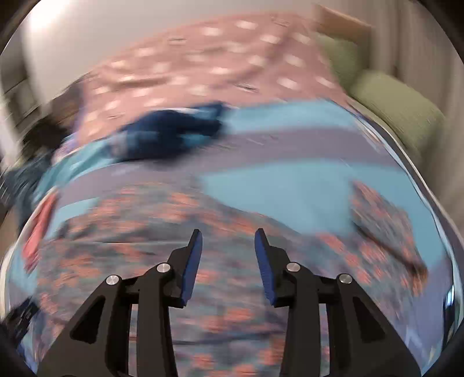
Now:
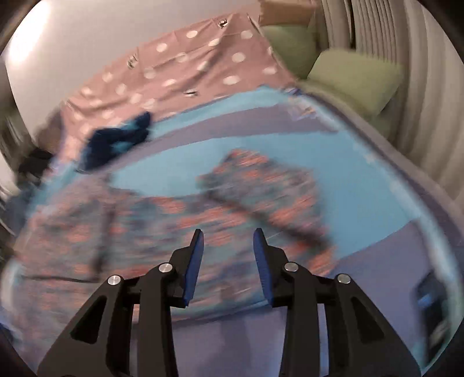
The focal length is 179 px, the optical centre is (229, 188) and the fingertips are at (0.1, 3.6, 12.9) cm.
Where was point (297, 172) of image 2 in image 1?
[400, 212]
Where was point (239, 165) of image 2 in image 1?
[367, 200]
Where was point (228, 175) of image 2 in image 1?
[364, 209]
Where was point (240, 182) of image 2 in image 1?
[372, 217]
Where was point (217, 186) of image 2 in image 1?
[358, 219]
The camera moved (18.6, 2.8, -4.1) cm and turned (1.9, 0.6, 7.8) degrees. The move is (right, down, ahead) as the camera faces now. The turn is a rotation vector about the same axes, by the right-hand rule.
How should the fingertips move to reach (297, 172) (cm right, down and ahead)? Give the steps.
In image 1: (400, 212)
Lens distortion: too large to triangulate
Depth by eye ≈ 23.2 cm
Right of the camera ≈ 9.2 cm
Down from the camera ≈ -2.3 cm
From the fingertips = (right, down, depth) - fingertips = (9.2, -2.3, 23.2) - (0.1, 3.6, 12.9) = (9.1, -5.9, 10.3) cm
Between the fingers? no
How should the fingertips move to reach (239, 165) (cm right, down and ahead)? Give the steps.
In image 1: (367, 200)
Lens distortion: too large to triangulate
Depth by eye ≈ 24.7 cm
Right of the camera = (x - centre x) * depth / focal length = (239 - 229) * 24.7 / 179 = 1.4 cm
Down from the camera = (y - centre y) * depth / focal length = (165 - 188) * 24.7 / 179 = -3.2 cm
From the fingertips = (right, down, depth) - fingertips = (1.4, -3.2, 24.7) - (0.1, 3.6, 12.9) = (1.3, -6.8, 11.8) cm
Between the fingers? no
